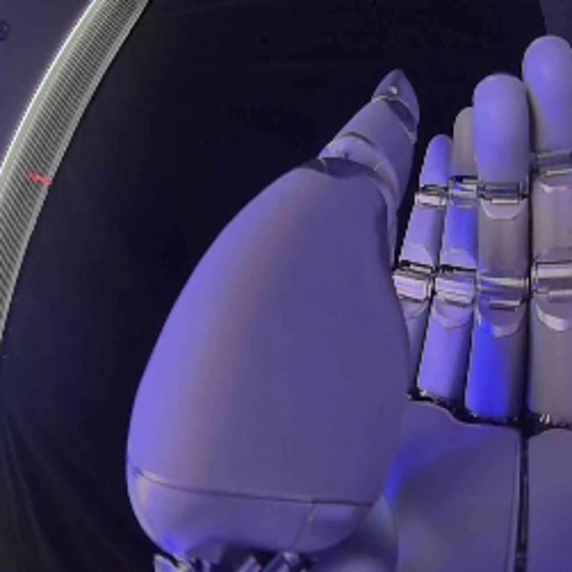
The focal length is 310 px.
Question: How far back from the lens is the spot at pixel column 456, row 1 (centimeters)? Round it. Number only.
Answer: 62

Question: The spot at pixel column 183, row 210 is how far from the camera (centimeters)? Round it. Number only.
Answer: 84

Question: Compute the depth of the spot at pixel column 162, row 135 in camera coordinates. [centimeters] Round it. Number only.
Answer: 94

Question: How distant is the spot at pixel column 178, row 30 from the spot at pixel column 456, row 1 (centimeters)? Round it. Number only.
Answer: 106

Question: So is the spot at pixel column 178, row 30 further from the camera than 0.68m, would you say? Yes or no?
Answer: yes

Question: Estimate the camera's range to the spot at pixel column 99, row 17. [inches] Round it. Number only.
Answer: 47

